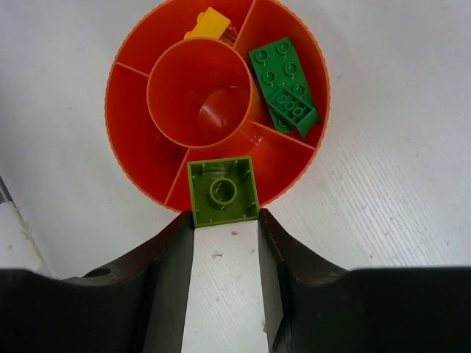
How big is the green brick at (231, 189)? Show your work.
Real size ≈ 3.1 cm
Opposite edges: (190, 195), (255, 187)
Apparent size = sqrt((255 - 190)^2 + (195 - 187)^2) = 65 px
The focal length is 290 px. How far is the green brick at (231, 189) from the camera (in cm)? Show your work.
Depth = focal length * real size / apparent size = 290 * 3.1 / 65 = 13.8 cm
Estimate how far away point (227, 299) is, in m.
0.28
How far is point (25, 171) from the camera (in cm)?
32.1
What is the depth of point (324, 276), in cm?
6.7
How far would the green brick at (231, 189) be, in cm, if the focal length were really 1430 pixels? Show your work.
Depth = focal length * real size / apparent size = 1430 * 3.1 / 65 = 68.2 cm
